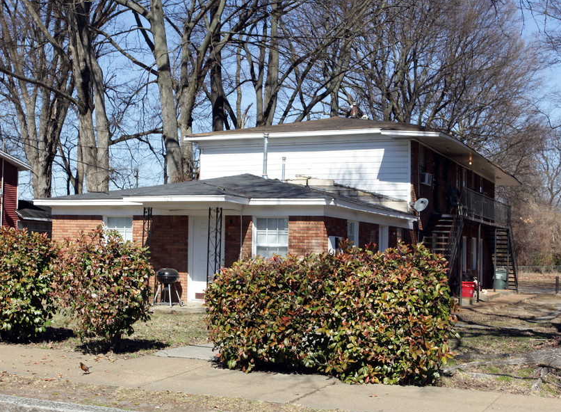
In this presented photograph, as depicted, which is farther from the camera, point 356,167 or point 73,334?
point 356,167

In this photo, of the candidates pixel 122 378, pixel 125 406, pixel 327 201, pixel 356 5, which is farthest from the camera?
pixel 356 5

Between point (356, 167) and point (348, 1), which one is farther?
point (348, 1)

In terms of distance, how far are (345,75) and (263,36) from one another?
35.8 feet

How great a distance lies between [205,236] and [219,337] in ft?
29.9

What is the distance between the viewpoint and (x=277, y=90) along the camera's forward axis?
2919cm

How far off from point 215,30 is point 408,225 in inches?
373

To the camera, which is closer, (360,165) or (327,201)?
(327,201)

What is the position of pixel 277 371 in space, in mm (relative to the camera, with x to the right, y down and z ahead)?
(-46, 2192, 8692)

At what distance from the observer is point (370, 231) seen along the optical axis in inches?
748

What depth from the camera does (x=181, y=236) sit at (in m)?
17.8

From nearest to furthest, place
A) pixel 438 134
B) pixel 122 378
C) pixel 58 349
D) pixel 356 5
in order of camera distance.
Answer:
pixel 122 378
pixel 58 349
pixel 438 134
pixel 356 5

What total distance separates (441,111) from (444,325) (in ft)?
92.1

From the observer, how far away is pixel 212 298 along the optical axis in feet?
28.7

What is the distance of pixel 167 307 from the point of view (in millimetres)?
16657

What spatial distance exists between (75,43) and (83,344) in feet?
49.8

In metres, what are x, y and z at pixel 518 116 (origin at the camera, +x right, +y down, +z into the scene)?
(12.11, -4.53, 33.77)

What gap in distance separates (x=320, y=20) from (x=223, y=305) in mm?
21361

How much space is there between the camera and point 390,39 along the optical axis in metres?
29.7

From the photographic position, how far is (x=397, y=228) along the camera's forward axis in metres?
20.7

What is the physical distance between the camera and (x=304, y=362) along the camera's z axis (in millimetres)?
8310

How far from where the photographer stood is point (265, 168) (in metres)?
21.8

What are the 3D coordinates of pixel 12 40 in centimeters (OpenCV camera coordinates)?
(-1129, -695, 2765)
